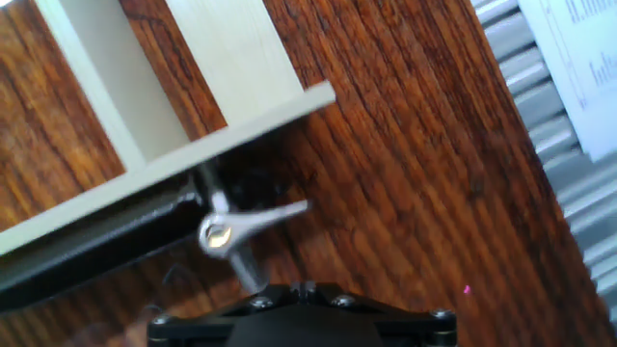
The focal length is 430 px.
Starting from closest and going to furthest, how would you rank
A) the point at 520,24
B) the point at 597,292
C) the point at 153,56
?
the point at 153,56 → the point at 520,24 → the point at 597,292

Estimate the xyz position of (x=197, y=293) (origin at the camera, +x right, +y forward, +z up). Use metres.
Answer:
(-0.120, 0.457, -0.130)

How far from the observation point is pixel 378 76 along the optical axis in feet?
1.507

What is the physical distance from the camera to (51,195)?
436mm

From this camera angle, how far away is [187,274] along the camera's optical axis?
1.493 ft

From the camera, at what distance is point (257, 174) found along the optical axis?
45.0cm

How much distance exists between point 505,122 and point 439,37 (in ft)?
0.389

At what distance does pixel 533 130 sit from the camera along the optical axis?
48.2 centimetres

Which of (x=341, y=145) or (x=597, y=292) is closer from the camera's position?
(x=341, y=145)

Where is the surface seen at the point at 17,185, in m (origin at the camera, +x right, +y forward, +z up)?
(-0.290, 0.432, -0.016)

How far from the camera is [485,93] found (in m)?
0.472

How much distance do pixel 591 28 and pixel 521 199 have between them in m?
0.202

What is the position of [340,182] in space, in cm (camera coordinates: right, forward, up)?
(3.1, 46.5, -1.4)

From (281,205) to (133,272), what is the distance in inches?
6.51

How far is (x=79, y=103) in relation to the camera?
0.431 m

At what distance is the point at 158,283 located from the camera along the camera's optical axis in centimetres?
45.3

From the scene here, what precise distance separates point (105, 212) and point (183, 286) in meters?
0.165

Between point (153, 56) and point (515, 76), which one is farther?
point (515, 76)

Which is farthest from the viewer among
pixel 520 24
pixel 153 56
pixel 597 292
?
pixel 597 292

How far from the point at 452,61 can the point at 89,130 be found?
38.0 cm

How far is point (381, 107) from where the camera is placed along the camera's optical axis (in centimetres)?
46.2

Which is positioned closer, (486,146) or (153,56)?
(153,56)

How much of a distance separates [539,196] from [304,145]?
0.882ft
